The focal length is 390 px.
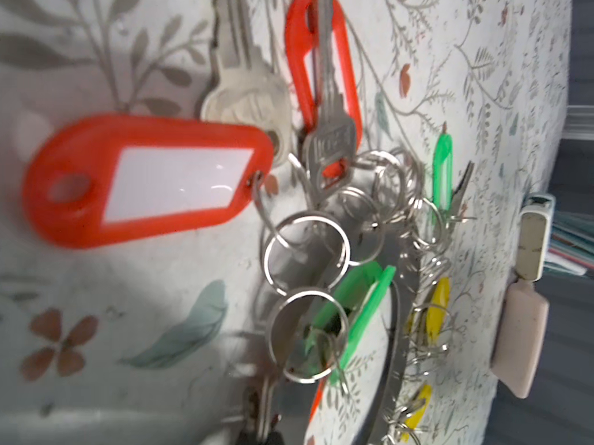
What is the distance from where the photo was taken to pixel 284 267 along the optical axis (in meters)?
0.110

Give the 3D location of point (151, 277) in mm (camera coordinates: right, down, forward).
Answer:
(-29, 10, 74)

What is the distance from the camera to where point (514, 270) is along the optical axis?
53.1 centimetres

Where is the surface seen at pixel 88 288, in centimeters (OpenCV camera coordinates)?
(-3.6, 1.1, 6.3)

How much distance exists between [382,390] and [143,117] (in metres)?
0.180

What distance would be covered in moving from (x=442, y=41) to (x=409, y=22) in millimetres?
38

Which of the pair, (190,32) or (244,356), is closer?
(190,32)

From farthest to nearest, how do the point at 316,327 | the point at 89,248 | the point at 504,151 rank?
1. the point at 504,151
2. the point at 316,327
3. the point at 89,248

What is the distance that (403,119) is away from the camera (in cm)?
16.0

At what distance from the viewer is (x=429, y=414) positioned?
302mm

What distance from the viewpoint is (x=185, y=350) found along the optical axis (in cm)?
8.5

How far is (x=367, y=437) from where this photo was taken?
18.8cm

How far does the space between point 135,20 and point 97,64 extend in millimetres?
10

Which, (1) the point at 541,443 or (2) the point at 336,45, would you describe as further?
(1) the point at 541,443

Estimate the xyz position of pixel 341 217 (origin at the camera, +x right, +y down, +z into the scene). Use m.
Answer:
(0.014, -0.001, 0.129)

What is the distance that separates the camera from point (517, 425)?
655 mm

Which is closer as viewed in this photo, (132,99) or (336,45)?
(132,99)

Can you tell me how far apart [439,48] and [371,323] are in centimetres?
11.6

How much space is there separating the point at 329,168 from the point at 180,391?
69 mm

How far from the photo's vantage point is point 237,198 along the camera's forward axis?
8.5 cm

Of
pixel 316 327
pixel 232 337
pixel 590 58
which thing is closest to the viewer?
pixel 232 337

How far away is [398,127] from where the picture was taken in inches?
6.23

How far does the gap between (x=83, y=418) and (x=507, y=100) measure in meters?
0.332
